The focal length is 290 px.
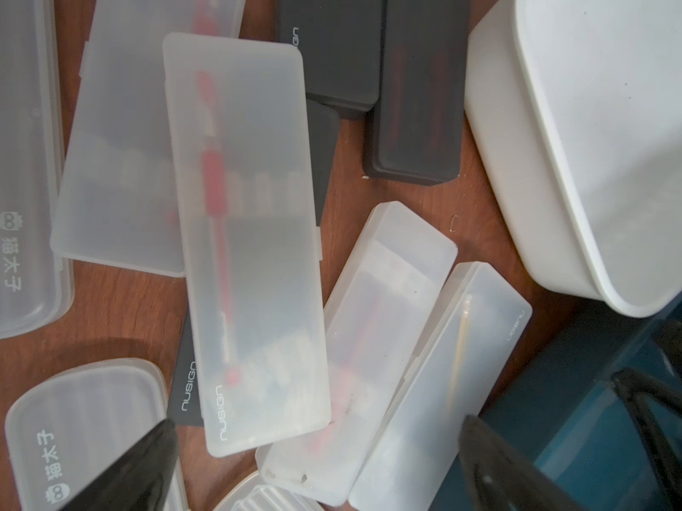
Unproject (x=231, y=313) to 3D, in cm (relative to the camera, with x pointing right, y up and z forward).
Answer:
(-5.8, -2.9, 14.6)

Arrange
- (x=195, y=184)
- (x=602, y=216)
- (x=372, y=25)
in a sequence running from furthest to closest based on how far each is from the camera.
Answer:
(x=602, y=216) > (x=372, y=25) > (x=195, y=184)

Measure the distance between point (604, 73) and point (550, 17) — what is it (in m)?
0.081

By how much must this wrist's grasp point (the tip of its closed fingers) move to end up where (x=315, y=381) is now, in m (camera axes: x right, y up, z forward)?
(-0.009, -0.015, 0.067)

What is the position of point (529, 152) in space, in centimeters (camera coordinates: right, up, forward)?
(12.2, 6.3, 19.7)

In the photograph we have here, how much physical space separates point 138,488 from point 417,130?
22.4 cm

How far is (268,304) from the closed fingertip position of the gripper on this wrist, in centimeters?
7.4

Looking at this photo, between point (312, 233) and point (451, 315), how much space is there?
13.7 centimetres

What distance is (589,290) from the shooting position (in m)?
0.206

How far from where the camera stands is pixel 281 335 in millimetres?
156

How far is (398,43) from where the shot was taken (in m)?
0.207

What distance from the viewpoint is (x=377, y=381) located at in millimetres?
214

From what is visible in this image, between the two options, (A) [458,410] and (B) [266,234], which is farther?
(A) [458,410]

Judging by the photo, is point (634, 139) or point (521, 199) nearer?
point (521, 199)

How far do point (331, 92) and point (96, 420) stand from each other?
0.232 meters

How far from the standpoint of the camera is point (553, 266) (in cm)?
22.1

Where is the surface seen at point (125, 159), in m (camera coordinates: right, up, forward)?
(-0.120, 0.050, 0.151)

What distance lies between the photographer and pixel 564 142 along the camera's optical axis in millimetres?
286

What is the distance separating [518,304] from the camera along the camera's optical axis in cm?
25.8

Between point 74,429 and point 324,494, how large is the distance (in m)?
0.159

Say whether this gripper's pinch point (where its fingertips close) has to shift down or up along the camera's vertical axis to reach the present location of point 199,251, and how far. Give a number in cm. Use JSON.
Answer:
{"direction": "up", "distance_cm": 5.4}

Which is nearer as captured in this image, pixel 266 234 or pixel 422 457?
pixel 266 234

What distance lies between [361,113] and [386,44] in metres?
0.047

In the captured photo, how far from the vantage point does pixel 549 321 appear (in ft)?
0.941

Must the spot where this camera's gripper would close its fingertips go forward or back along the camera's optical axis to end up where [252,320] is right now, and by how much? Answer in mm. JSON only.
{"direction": "forward", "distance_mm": 56}

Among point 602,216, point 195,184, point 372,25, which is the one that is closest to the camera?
point 195,184

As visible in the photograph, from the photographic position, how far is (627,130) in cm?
31.5
